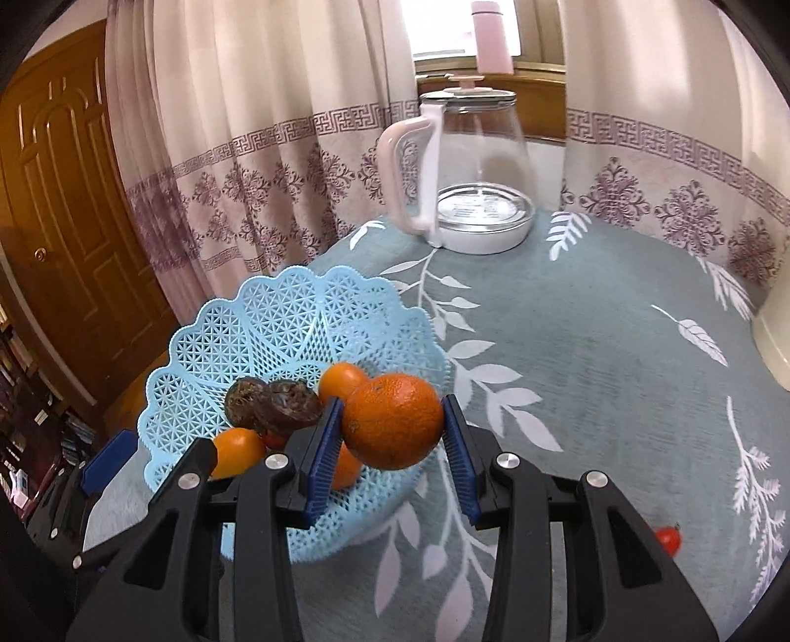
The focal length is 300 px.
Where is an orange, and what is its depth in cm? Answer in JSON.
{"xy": [393, 418], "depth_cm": 10.0}
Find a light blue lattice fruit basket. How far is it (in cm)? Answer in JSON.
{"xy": [292, 324], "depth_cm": 25.1}
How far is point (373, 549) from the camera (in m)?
0.141
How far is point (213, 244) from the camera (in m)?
1.009
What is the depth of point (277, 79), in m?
0.447
